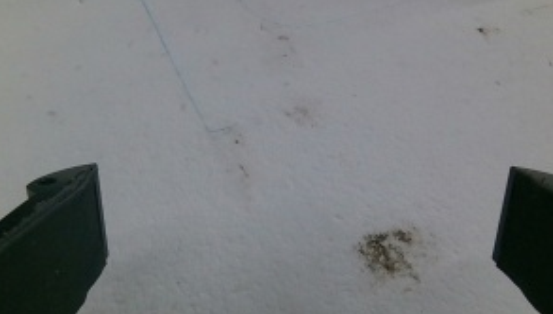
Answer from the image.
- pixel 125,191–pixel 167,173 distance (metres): 0.02
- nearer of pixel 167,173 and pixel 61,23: pixel 167,173
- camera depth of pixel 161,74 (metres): 0.20
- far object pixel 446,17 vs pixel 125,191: pixel 446,17
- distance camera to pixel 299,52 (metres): 0.22
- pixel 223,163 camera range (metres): 0.17
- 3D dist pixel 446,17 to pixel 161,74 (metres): 0.17
